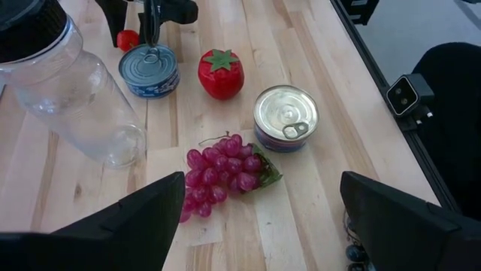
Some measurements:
- L/R of the small blue-banded can located at x=147, y=65 w.r.t. gripper: left
- forward reach from the gripper tips to the small blue-banded can located at x=147, y=65 (cm): 27.5
- Aim at the small blue-banded can located at x=147, y=65 image vertical direction: up
